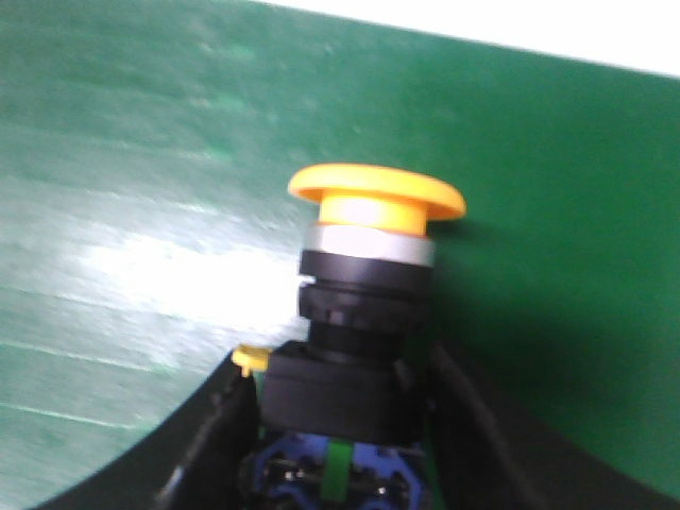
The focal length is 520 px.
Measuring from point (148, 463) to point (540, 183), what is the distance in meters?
0.12

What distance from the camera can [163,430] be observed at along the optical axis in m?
0.08

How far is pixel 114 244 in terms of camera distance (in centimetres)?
14.4

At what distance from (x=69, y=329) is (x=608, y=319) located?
141 millimetres

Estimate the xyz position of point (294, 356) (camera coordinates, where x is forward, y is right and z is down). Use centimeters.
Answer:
(10.3, -0.8, 2.2)

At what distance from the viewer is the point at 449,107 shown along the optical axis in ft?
0.47

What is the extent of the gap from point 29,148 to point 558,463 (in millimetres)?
152

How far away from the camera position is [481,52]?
0.479 feet

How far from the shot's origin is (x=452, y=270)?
13.8 cm

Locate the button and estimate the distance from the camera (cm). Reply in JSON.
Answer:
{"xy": [367, 299], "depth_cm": 9.9}

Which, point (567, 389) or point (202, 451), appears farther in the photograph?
point (567, 389)

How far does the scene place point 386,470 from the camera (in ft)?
0.31

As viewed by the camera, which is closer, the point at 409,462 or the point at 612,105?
the point at 409,462

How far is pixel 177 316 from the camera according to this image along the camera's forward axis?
14.0 centimetres

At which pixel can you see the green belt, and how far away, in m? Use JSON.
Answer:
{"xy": [129, 159], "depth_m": 0.147}

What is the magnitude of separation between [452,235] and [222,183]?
0.211 feet

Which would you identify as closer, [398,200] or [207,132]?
[398,200]

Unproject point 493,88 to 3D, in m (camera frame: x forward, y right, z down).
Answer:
(0.144, 0.043, -0.042)

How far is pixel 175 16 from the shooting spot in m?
0.15
